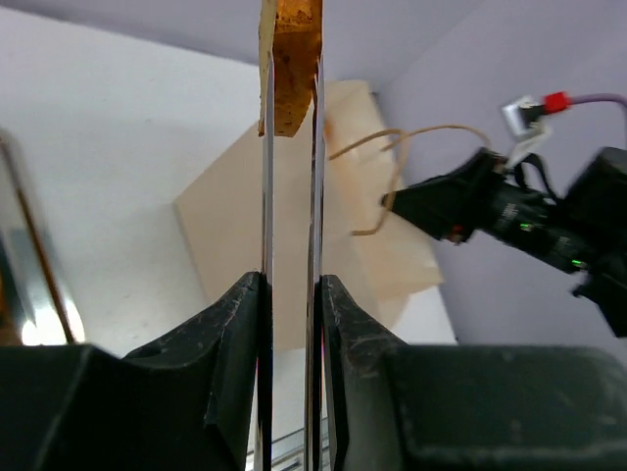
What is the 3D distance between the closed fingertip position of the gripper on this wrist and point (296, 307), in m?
0.30

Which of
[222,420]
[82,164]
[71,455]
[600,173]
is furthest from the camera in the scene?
[82,164]

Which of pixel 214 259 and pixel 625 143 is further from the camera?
pixel 625 143

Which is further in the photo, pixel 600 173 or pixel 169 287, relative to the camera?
pixel 169 287

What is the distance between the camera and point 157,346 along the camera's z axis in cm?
7.9

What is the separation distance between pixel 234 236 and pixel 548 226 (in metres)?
0.35

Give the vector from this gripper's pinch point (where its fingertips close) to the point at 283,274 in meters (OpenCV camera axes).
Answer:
(-0.020, 0.022, 0.281)

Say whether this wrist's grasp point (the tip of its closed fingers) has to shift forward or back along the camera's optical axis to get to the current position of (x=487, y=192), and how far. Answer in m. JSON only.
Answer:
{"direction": "forward", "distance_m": 0.224}

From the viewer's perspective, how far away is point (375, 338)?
8.3cm

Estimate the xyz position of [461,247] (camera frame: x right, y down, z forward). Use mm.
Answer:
(370, 20, 911)

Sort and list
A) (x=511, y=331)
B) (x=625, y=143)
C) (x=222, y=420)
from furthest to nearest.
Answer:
(x=511, y=331) > (x=625, y=143) > (x=222, y=420)

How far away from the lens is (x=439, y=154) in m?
0.93

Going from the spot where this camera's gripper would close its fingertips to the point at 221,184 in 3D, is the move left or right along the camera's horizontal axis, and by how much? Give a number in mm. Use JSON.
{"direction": "left", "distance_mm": 104}

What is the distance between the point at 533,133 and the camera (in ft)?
1.19

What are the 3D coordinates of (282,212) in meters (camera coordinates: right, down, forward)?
(-0.025, -0.028, 0.406)

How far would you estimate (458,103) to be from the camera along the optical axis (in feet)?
2.90

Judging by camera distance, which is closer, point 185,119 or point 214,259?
point 214,259

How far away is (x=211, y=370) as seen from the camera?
70 mm

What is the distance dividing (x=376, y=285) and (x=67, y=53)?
583 millimetres

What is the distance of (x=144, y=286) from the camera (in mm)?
536

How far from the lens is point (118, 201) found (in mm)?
555

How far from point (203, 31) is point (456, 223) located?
22.99 inches

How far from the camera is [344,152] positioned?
1.625 feet

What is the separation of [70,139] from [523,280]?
0.87 m

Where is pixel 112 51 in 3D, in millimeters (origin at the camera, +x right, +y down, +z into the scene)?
(-321, -310, 630)

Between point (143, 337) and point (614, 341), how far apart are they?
31.69 inches

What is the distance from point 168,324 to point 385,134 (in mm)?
386
